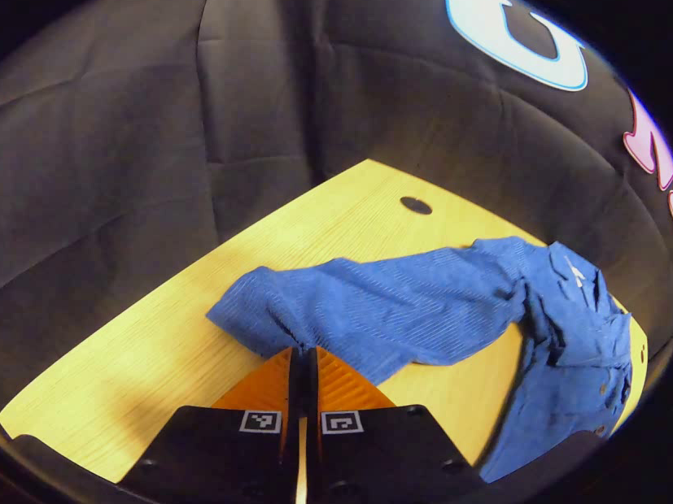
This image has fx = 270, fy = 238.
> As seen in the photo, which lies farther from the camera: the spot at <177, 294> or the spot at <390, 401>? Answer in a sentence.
As for the spot at <177, 294> and the spot at <390, 401>, the farther away is the spot at <177, 294>.
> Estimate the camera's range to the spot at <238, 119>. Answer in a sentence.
In this image, the depth of the spot at <238, 119> is roughly 0.455 m.
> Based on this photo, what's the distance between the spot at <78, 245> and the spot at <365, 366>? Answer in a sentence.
The spot at <365, 366> lies at a distance from the spot at <78, 245> of about 0.597 m.
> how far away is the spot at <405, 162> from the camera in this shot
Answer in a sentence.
The spot at <405, 162> has a depth from the camera of 0.478 m.
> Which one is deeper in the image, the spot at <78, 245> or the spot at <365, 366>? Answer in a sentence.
In terms of distance to the camera, between the spot at <365, 366> and the spot at <78, 245> the larger belongs to the spot at <78, 245>.
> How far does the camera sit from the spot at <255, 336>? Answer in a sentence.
From the lens, the spot at <255, 336> is about 0.164 m away.
